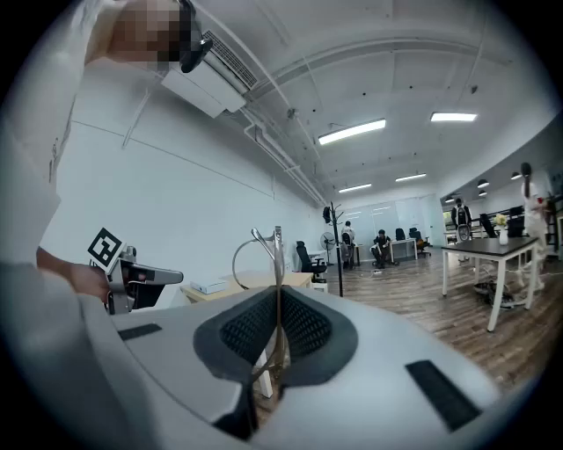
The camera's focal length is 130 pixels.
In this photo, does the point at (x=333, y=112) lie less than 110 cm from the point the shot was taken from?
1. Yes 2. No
2. No
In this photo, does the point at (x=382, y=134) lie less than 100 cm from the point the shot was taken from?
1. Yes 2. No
2. No
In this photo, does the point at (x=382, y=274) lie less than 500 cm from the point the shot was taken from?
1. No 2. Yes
2. Yes
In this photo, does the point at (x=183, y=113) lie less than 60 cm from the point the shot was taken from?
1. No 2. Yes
1. No
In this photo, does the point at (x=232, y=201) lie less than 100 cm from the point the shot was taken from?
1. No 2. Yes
1. No
